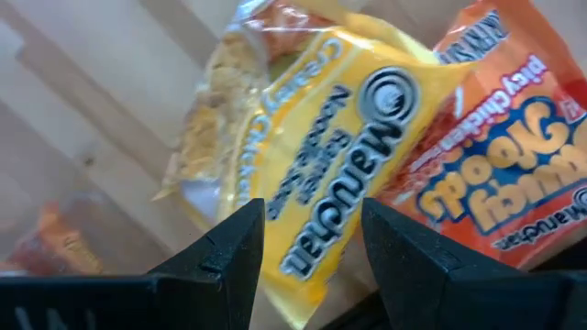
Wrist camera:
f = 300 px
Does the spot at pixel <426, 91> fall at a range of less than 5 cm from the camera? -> No.
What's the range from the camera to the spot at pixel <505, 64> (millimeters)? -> 135
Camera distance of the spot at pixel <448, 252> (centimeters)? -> 6.7
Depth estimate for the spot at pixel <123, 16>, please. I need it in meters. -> 0.173
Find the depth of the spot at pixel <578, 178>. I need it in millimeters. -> 131
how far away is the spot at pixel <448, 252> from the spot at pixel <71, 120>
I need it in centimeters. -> 22.5
